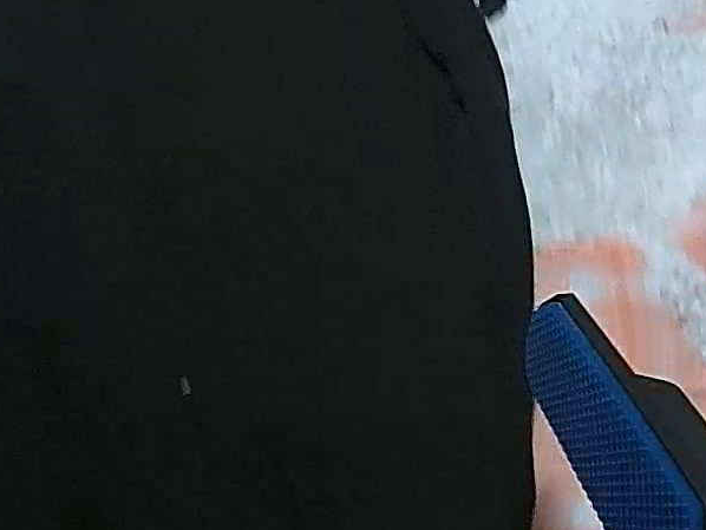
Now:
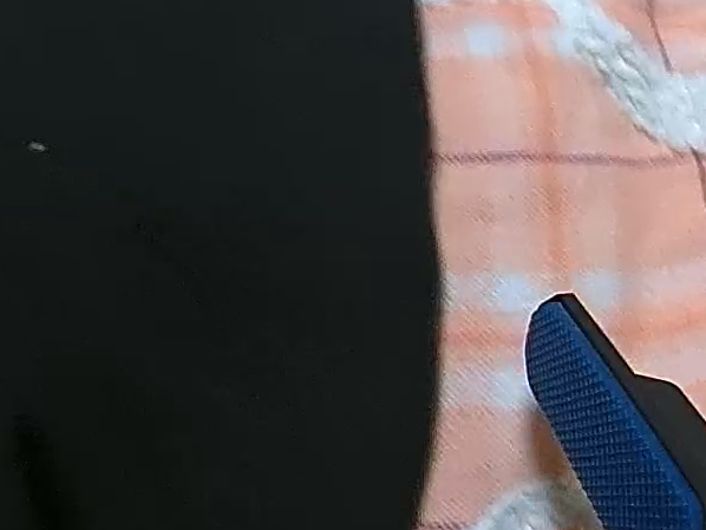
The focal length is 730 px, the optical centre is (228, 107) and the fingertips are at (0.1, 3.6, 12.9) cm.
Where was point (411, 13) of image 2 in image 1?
[528, 271]
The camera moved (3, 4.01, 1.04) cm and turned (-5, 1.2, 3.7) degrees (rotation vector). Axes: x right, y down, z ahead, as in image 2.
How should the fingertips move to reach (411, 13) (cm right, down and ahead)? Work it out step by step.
Same point in image 1: (528, 271)
Lens distortion: too large to triangulate
Depth ~ 15.3 cm
Right of the camera = (x - centre x) * depth / focal length = (411 - 228) * 15.3 / 730 = 3.8 cm
Down from the camera = (y - centre y) * depth / focal length = (13 - 107) * 15.3 / 730 = -2.0 cm
Offset = (right, down, depth) - fingertips = (3.8, -2.0, 15.3) - (0.1, 3.6, 12.9) = (3.7, -5.6, 2.4) cm
Between the fingers? no
